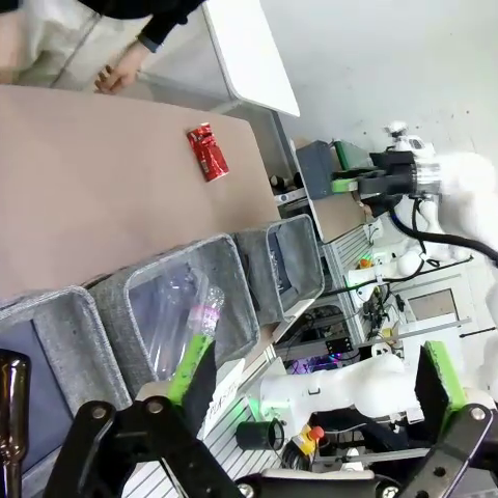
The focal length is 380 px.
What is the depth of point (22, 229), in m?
0.403
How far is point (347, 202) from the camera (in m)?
2.466
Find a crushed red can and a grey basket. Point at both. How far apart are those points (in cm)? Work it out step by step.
Crushed red can: at (201, 137), depth ~ 78.6 cm
Grey basket: at (294, 233), depth ~ 105.4 cm
Offset across the image ~ 28.6 cm
Depth offset = 105.4 - 78.6 = 26.8 cm
Straight-line distance = sqrt(offset across the image**2 + depth offset**2) = sqrt(28.6**2 + 26.8**2) = 39.2 cm
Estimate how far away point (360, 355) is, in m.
2.139
